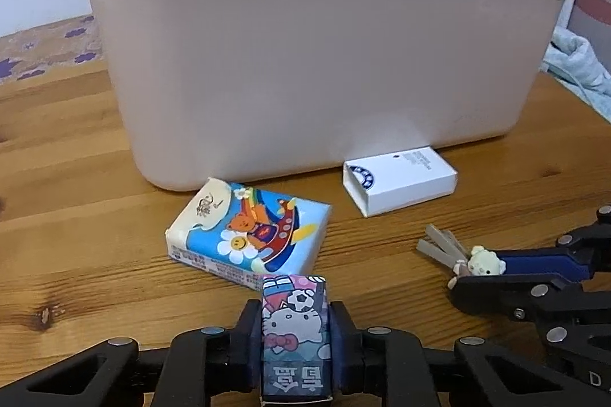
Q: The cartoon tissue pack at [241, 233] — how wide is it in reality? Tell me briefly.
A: Best guess: 6.6 centimetres.
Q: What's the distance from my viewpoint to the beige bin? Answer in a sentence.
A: I'd say 17.3 centimetres.
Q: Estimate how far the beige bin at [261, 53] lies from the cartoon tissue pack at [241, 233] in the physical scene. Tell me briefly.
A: About 7.8 centimetres apart.
